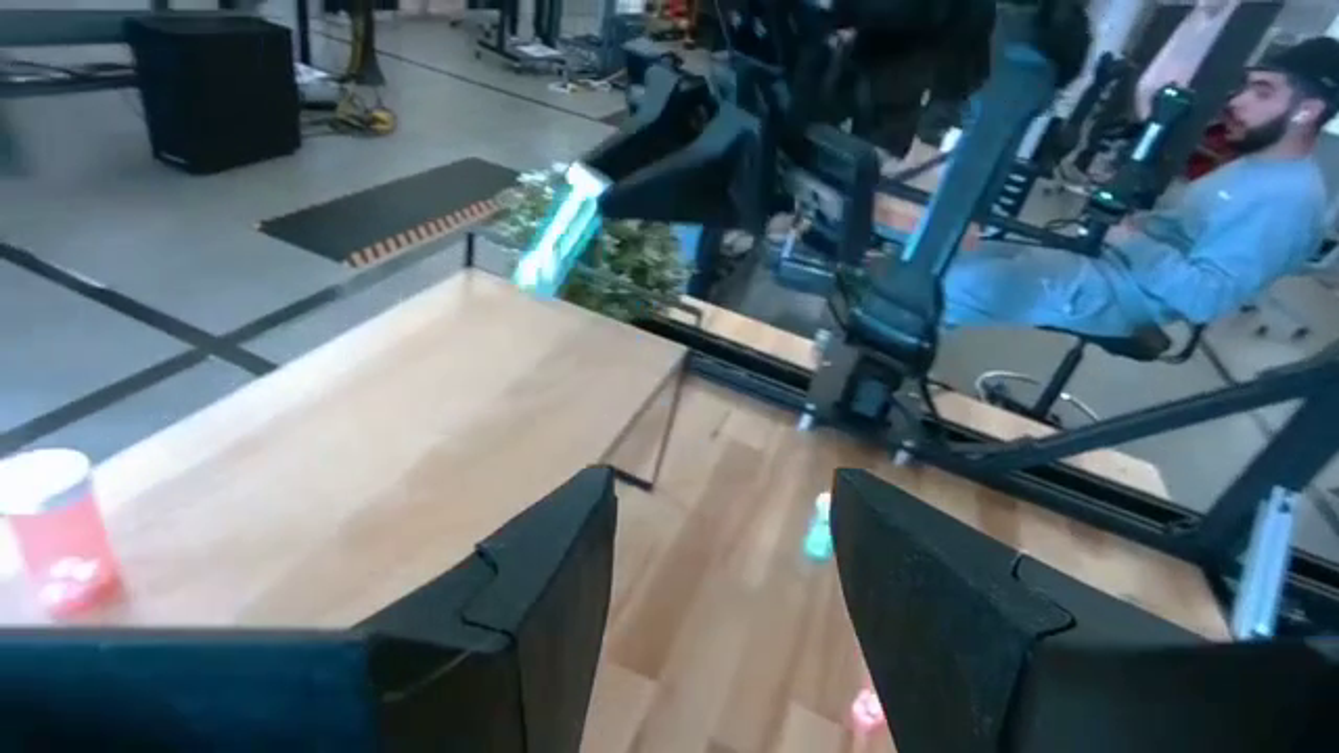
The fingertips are 0.337 m off the tabletop.
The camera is 0.410 m above the tabletop.
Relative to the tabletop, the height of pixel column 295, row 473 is 0.157 m.
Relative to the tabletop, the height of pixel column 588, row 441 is 0.152 m.
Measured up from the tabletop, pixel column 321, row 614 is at 0.155 m.
